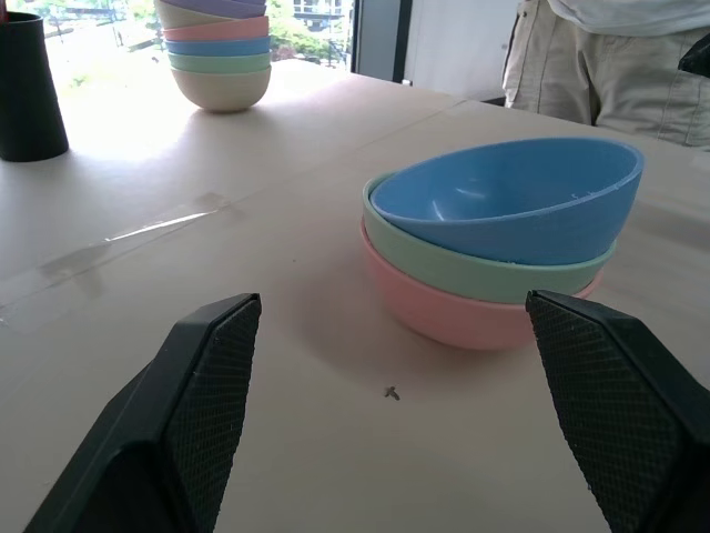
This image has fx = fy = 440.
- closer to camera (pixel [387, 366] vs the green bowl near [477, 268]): the green bowl near [477, 268]
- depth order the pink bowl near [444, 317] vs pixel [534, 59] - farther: pixel [534, 59]
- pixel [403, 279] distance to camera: 8.4 inches
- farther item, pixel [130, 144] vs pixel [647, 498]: pixel [130, 144]
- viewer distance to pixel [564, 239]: 7.4 inches
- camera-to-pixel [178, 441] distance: 2.4 inches
